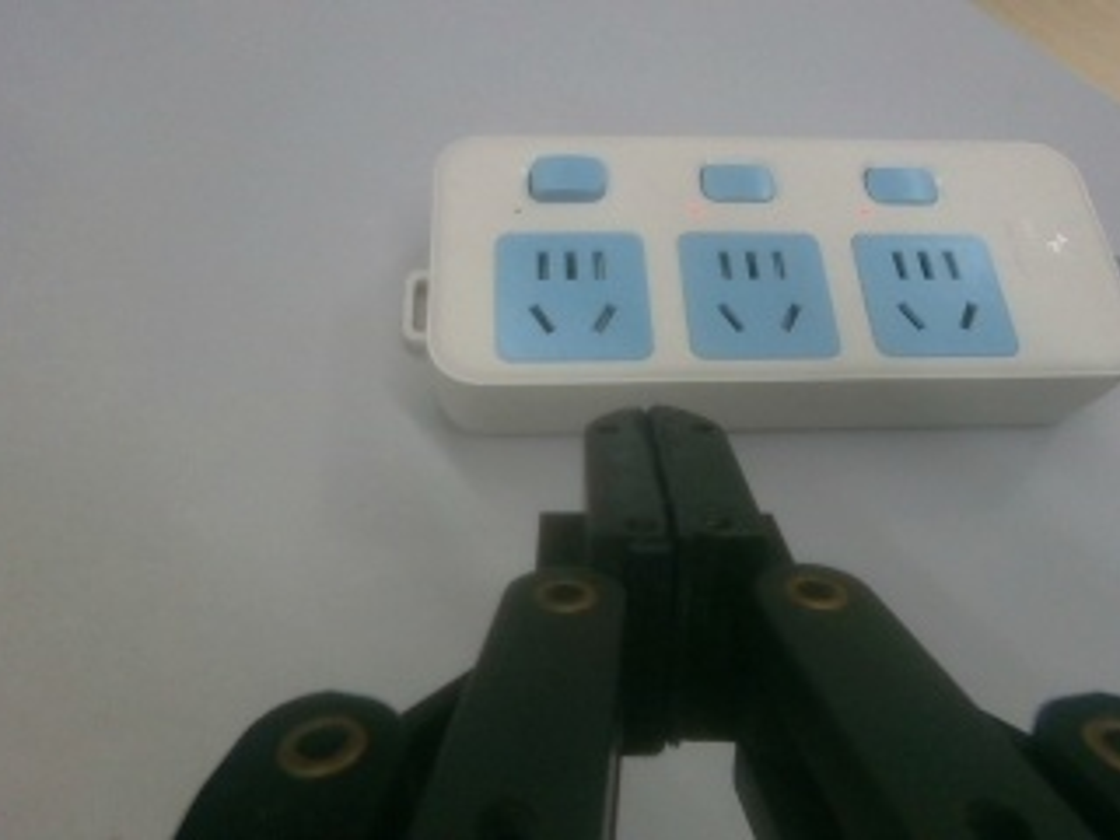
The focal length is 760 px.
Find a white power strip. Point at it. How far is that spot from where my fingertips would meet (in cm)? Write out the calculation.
Where the fingertips would meet: pixel (639, 464), depth ≈ 11.2 cm
White power strip: pixel (775, 285), depth ≈ 17.6 cm
Ahead = object depth − fingertip depth = 17.6 − 11.2 = 6.4 cm
Right of the fingertips ≈ 3.7 cm
Down from the fingertips ≈ -3.8 cm
Distance = √(ahead² + right² + down²) = √(6.4² + 3.7² + (-3.8)²) = 8.3 cm
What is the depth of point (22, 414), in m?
0.18
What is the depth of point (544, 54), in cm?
24.5
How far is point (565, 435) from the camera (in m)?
0.19
